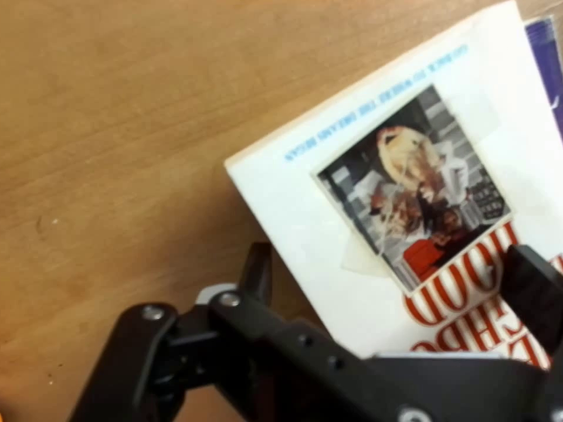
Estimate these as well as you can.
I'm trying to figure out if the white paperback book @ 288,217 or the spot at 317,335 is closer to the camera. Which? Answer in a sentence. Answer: Between the white paperback book @ 288,217 and the spot at 317,335, the one closer to the camera is the spot at 317,335.
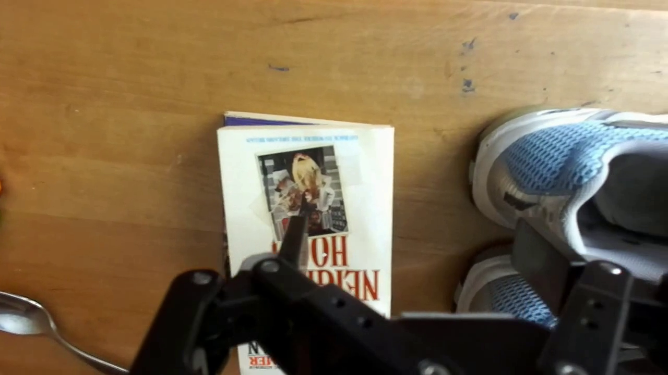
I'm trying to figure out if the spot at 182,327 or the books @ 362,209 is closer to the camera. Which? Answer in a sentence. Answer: Between the spot at 182,327 and the books @ 362,209, the one closer to the camera is the spot at 182,327.
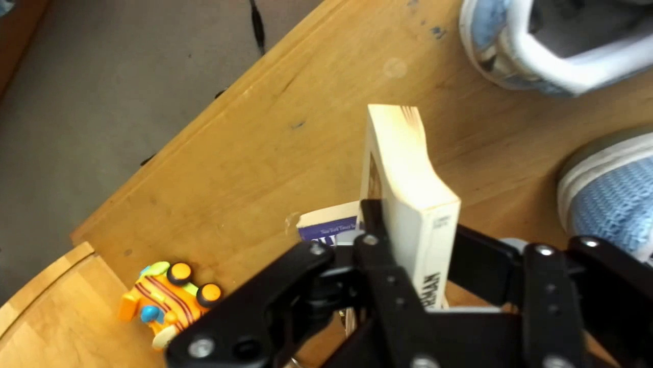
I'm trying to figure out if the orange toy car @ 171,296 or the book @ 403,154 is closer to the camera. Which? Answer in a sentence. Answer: Between the orange toy car @ 171,296 and the book @ 403,154, the one closer to the camera is the book.
